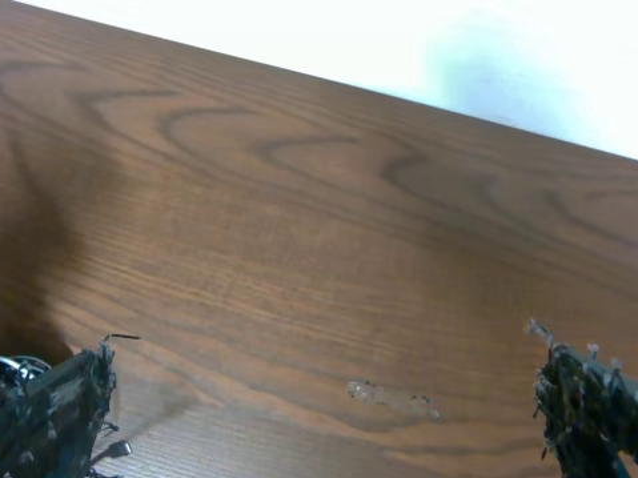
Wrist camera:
Prompt: What's the straight distance from the surface at (554, 333) over to the surface at (577, 20)?
Response: 10.5 inches

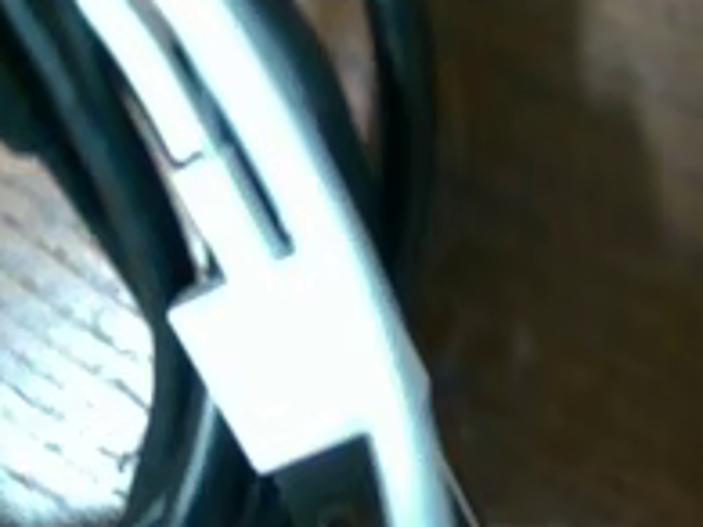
Prompt: What's the straight distance from the surface at (531, 19) over to the surface at (63, 124)?
Response: 1.9 inches

